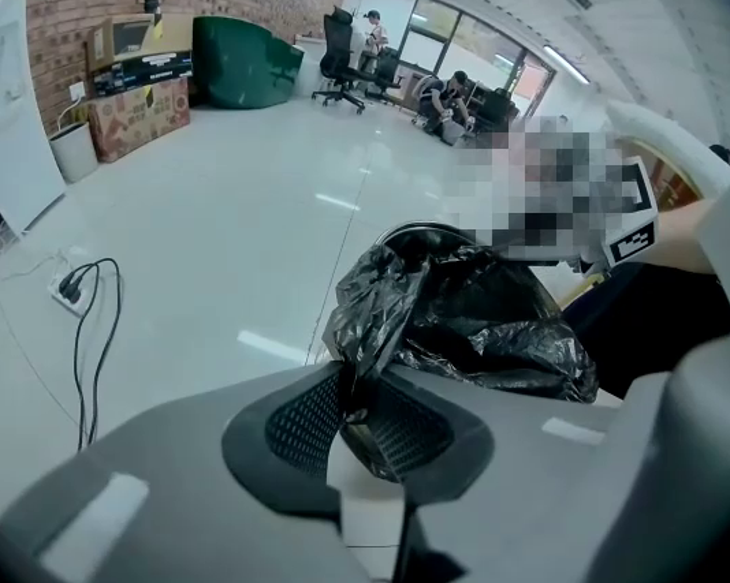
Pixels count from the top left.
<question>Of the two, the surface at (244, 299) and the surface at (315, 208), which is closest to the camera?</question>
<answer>surface at (244, 299)</answer>
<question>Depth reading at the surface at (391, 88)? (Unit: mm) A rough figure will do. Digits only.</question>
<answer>2924</answer>
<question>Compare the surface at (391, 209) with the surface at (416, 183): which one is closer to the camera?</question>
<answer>surface at (391, 209)</answer>
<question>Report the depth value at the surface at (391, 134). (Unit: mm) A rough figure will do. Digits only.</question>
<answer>1595</answer>
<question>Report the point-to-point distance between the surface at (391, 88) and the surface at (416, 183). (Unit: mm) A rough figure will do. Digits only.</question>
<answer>3858</answer>
